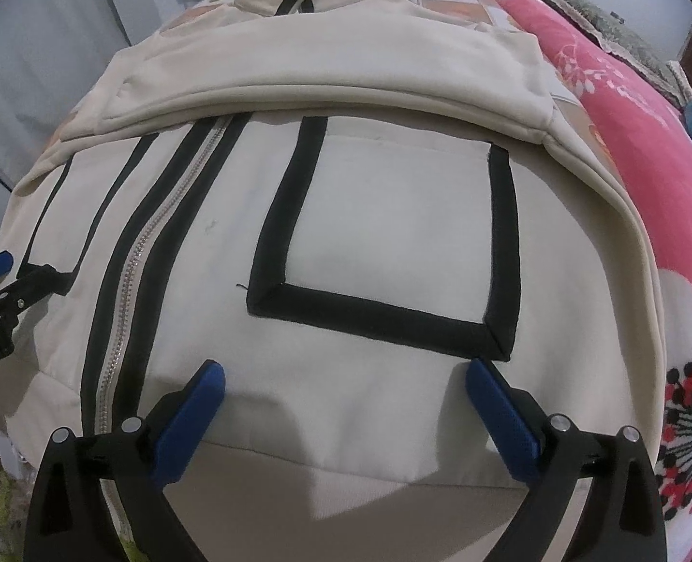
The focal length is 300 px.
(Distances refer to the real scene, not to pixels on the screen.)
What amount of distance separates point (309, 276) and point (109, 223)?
128 mm

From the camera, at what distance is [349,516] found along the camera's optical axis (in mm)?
89

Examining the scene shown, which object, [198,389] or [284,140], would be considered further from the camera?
[284,140]

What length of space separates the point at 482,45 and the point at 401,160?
178 mm

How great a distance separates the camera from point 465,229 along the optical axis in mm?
132

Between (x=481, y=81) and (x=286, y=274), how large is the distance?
17.6 centimetres

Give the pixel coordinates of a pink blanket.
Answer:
[638, 121]

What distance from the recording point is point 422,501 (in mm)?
90

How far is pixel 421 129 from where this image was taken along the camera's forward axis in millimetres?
156

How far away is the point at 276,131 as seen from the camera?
159 mm

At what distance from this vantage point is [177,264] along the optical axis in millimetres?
123

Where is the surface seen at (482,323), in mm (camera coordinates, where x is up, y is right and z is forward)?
(-18, 58, 116)

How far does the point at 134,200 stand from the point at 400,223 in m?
0.151

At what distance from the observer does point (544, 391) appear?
10.2 cm

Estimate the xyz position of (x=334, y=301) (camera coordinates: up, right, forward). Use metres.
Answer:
(-0.008, -0.004, 0.119)

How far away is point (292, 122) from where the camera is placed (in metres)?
0.161

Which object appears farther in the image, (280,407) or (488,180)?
(488,180)
